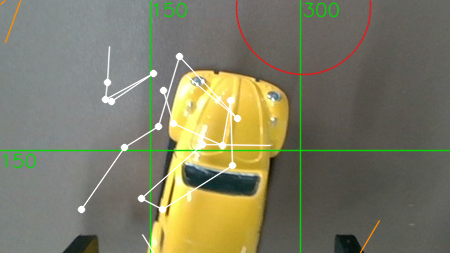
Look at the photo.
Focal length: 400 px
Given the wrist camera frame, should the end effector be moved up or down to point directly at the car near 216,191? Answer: up
